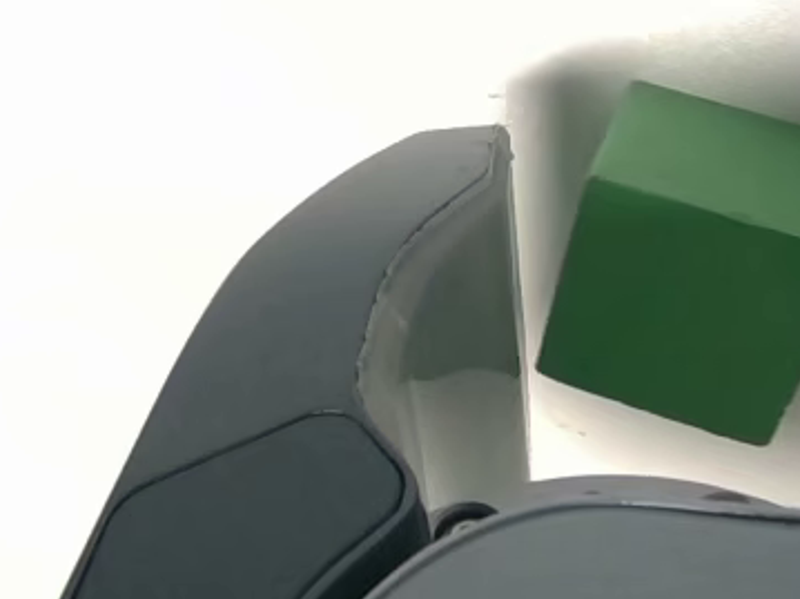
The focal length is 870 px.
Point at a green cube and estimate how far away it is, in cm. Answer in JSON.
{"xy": [707, 270], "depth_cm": 12.7}
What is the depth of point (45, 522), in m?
0.295
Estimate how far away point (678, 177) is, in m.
0.129
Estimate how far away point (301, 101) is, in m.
0.180
